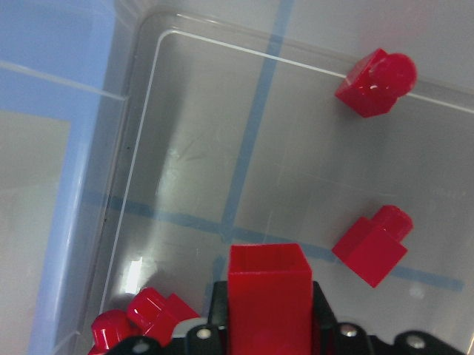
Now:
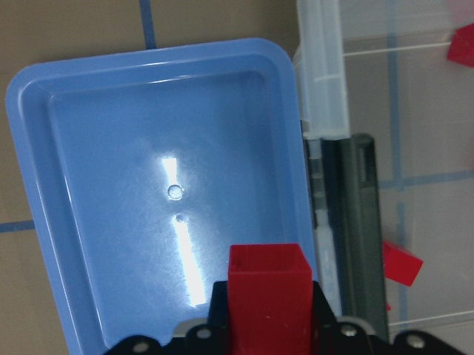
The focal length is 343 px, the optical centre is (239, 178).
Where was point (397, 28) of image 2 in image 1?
[286, 33]
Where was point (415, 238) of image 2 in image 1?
hidden
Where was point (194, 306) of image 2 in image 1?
out of view
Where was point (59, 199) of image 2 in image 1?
out of view
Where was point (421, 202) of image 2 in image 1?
hidden
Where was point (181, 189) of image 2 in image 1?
out of view
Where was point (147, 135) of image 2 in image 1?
out of view
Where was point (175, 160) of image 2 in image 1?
out of view
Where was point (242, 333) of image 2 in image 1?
moved
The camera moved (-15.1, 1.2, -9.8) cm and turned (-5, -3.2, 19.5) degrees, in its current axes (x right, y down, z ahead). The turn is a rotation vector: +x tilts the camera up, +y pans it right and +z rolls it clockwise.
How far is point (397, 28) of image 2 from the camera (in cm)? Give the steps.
Match in image 1: (286, 33)
Lens distortion: small
Corrected for the turn = (286, 33) rotated by (5, 3.2, -19.5) degrees = (249, -15)
Disparity in x = 249 − 397 = -148 px
Pixels from centre = 249 − 239 = 10 px
Depth = (focal length × move right − pixels from centre × move ahead) / disparity = (343 × (-15.1) − 10 × (-9.8)) / (-148) = (-5179.3 − (-98)) / (-148) = -5081.3 / (-148) = 34.3 cm
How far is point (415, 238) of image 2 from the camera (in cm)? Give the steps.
Match in image 1: hidden, so can't triangulate
Depth by eye ≈ 38.2 cm
